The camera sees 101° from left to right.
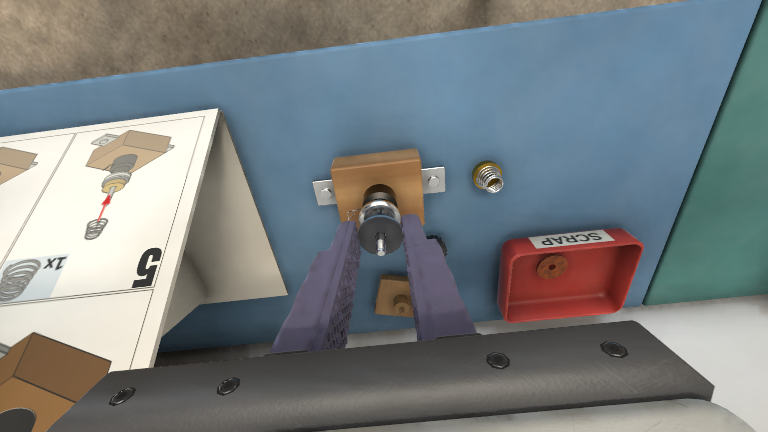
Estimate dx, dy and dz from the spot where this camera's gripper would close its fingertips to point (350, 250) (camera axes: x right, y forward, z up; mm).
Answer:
(-15, -43, -6)

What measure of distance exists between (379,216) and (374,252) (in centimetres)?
2.8

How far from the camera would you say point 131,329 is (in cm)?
15.9

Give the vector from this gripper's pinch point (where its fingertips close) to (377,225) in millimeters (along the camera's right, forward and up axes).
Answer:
(-2, -5, 6)

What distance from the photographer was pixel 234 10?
2.887ft

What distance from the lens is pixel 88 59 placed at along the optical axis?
3.056 feet

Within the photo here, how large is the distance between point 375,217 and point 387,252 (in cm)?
2.8

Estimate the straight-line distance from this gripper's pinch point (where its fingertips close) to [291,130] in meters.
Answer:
0.117

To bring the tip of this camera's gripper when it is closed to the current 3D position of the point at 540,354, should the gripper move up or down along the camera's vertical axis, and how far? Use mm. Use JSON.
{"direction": "down", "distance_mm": 17}

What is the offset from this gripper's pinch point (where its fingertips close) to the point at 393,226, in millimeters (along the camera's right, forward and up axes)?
(8, -5, 5)

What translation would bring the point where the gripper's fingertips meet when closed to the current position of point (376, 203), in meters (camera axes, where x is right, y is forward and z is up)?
(-0.003, 0.011, 0.021)

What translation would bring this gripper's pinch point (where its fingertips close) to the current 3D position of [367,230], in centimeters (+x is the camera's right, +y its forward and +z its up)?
(-0.8, -0.3, 0.3)

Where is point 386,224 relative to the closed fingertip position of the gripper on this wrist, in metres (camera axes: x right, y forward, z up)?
(0.004, -0.006, 0.007)

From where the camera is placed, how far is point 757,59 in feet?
0.772

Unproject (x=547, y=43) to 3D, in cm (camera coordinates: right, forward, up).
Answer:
(11.7, 22.7, 12.3)

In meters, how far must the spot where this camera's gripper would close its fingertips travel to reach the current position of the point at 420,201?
0.062

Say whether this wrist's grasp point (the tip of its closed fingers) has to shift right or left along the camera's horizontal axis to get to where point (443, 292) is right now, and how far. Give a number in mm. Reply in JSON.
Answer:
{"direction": "right", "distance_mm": 23}

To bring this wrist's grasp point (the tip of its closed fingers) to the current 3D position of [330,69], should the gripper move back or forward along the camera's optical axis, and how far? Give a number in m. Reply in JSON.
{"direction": "forward", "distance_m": 0.024}

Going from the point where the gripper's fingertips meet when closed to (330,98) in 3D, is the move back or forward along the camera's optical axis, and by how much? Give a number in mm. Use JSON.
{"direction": "forward", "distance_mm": 34}

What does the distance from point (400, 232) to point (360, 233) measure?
0.085 ft
